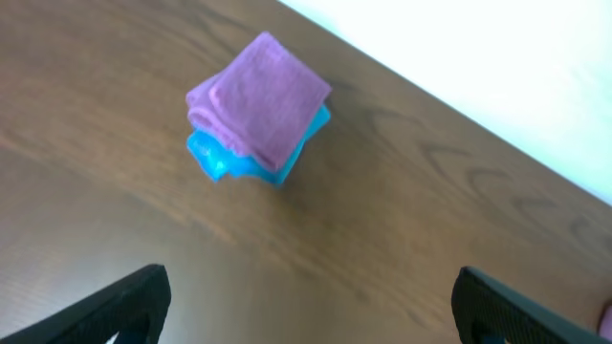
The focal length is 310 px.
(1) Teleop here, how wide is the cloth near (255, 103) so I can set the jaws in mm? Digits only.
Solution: 108
